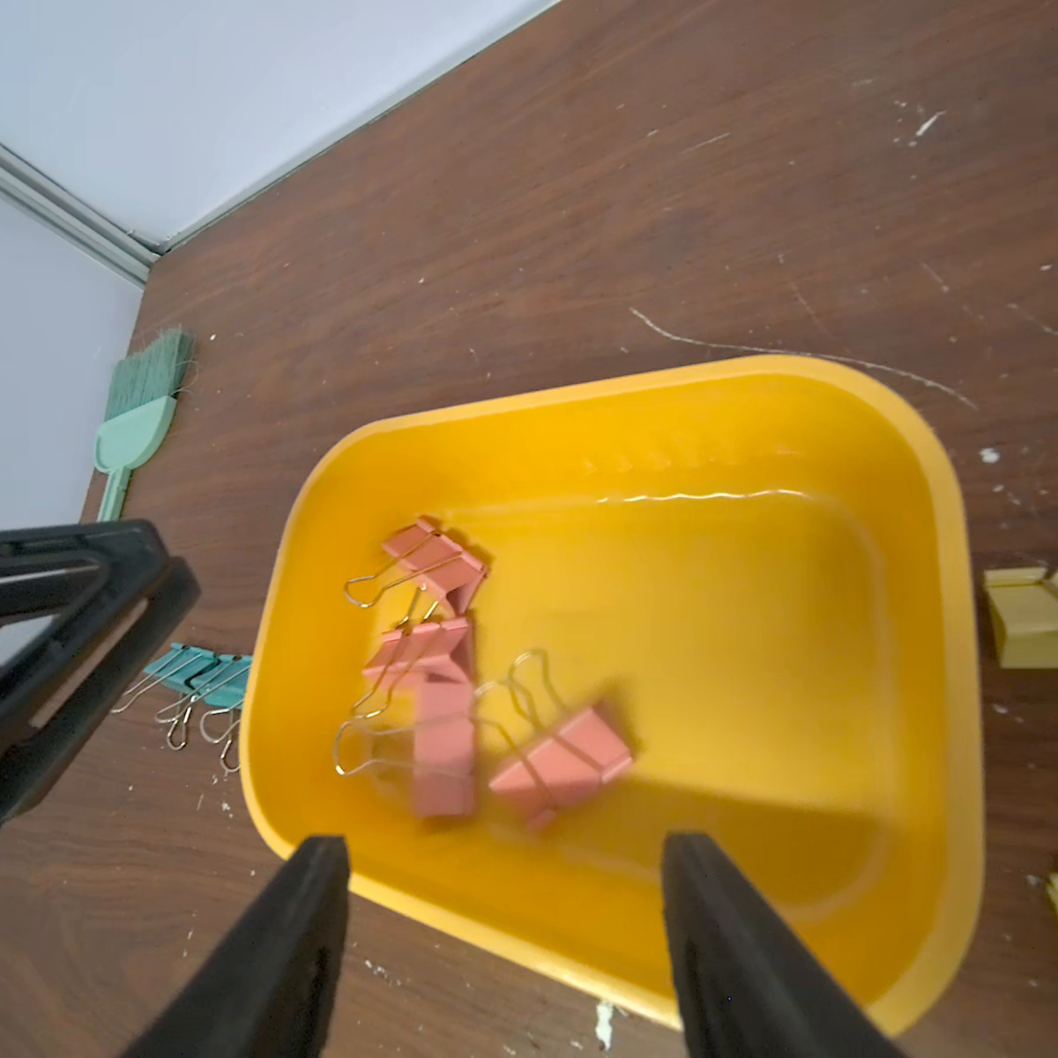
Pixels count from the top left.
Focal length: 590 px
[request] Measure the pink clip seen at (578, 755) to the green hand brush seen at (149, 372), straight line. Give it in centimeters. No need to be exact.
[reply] 53 centimeters
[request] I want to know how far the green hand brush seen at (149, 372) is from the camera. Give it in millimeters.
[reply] 562 millimeters
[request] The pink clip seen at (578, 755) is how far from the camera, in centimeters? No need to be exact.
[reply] 22 centimeters
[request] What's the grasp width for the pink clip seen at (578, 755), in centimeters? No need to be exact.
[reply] 3 centimeters
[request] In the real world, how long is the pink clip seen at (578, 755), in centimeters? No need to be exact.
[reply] 5 centimeters
